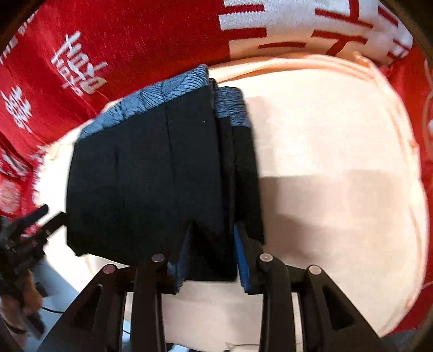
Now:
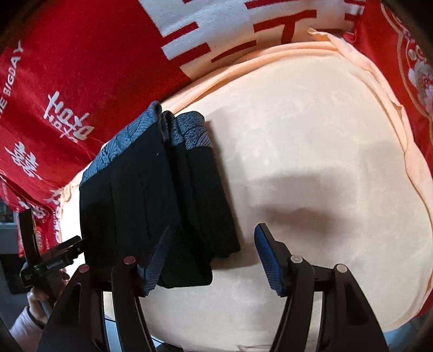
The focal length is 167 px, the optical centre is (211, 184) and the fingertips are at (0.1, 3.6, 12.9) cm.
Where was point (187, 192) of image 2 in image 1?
[229, 172]
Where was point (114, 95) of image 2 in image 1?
[144, 50]
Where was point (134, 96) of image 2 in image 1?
[167, 58]
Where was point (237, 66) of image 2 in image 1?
[283, 60]
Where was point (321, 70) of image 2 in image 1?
[357, 91]
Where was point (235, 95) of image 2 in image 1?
[275, 87]
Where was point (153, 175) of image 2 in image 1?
[188, 144]
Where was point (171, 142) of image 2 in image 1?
[217, 113]
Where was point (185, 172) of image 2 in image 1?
[229, 150]
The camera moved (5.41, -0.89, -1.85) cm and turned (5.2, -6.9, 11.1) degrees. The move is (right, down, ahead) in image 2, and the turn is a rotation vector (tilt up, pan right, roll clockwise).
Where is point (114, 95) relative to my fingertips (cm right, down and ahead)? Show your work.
Same point in image 1: (144, 50)
Lens distortion: noticeable, but triangulation still works here
Without the rotation = (144, 50) rotated by (-5.2, 6.9, -11.1) degrees = (149, 90)
Shift in x = 149 - 114 = 35 px
Pixels from centre = 149 - 211 = -62 px
Depth = (focal length · move right - pixels from centre · move ahead) / shift = (167 · 5.41 - (-62) · (-1.85)) / 35 = (903.47 - 114.7) / 35 = 788.77 / 35 = 22.5 cm
Right of the camera ≈ -17.2 cm
Down from the camera ≈ -15.7 cm
From the fingertips = (right, down, depth) - fingertips = (-17.2, -15.7, 22.5) - (0.1, 3.6, 12.9) = (-17.3, -19.3, 9.6) cm
Between the fingers? no
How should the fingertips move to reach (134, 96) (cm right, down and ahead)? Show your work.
Same point in image 1: (167, 58)
Lens distortion: noticeable, but triangulation still works here
Without the rotation = (167, 58) rotated by (-5.2, 6.9, -11.1) degrees = (170, 91)
Shift in x = 170 - 134 = 36 px
Pixels from centre = 170 - 211 = -41 px
Depth = (focal length · move right - pixels from centre · move ahead) / shift = (167 · 5.41 - (-41) · (-1.85)) / 36 = (903.47 - 75.85) / 36 = 827.62 / 36 = 23.0 cm
Right of the camera ≈ -13.0 cm
Down from the camera ≈ -14.7 cm
From the fingertips = (right, down, depth) - fingertips = (-13.0, -14.7, 23.0) - (0.1, 3.6, 12.9) = (-13.1, -18.3, 10.1) cm
Between the fingers? no
